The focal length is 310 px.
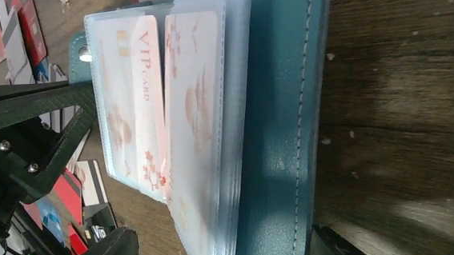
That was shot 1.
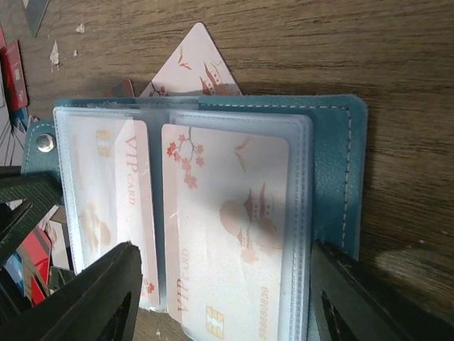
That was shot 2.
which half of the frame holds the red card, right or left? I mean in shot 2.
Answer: Left
